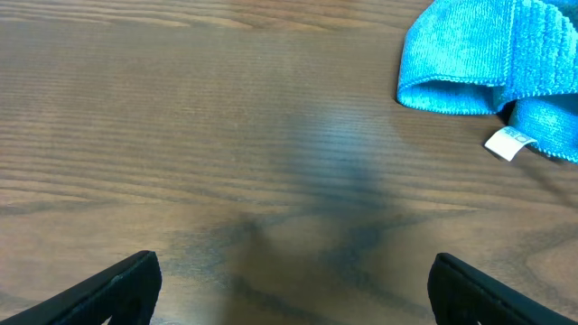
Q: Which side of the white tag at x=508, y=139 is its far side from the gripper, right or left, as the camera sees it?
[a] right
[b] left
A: [a] right
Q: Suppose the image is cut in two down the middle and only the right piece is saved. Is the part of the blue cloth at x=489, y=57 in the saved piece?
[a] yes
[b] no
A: [a] yes
